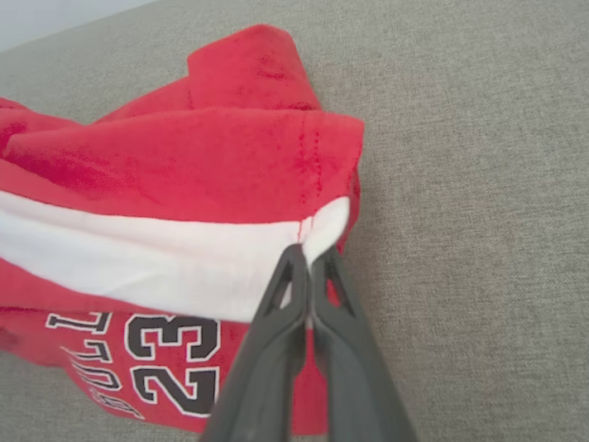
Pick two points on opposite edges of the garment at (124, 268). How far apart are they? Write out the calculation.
Actual size ≈ 12.6 cm
Edge pixels: (92, 123), (159, 422)
Size in pixels = √((159 - 92)² + (422 - 123)²) = 306 px
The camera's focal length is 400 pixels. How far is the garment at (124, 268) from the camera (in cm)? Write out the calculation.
Distance from the camera = focal length · actual size / size in pixels = 400 · 12.6 / 306 = 16.5 cm
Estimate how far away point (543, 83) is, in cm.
18.3
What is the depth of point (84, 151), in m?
0.170
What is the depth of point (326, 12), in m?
0.260
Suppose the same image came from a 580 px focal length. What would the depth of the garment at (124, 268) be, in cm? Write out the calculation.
Distance from the camera = focal length · actual size / size in pixels = 580 · 12.6 / 306 = 23.9 cm
